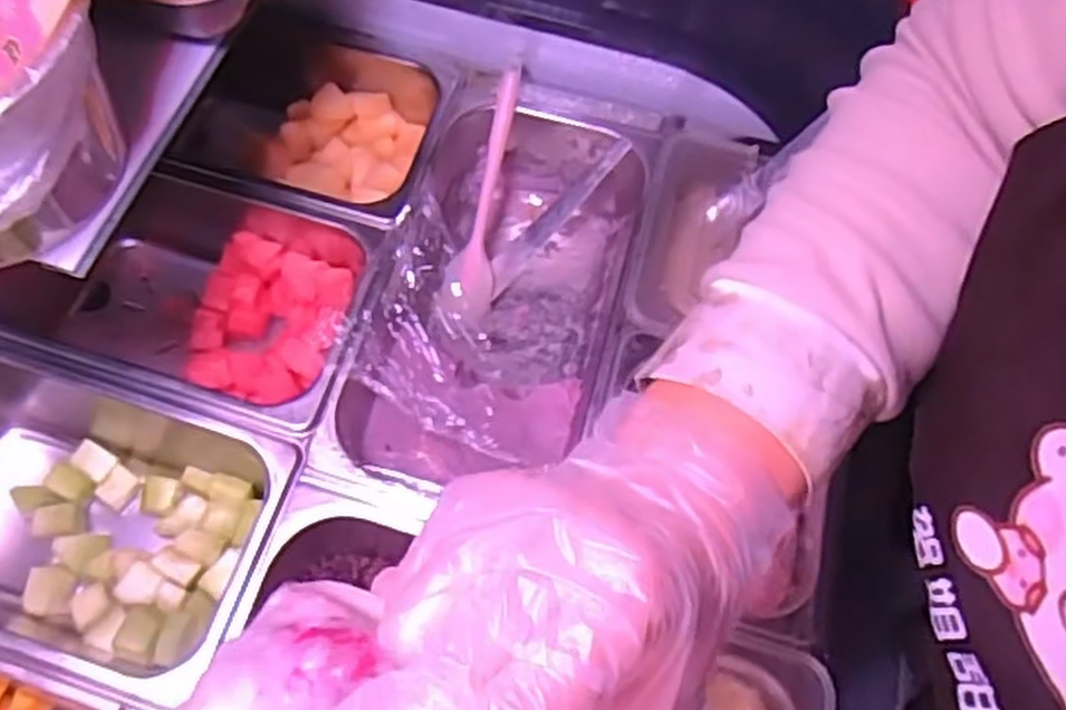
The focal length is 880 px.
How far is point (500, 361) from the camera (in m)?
0.592
